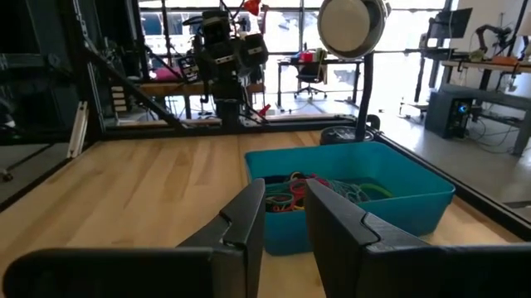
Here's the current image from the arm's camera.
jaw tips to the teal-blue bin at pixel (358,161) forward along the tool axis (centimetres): 36.7
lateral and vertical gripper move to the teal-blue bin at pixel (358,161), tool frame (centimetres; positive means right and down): (16.7, 14.3)
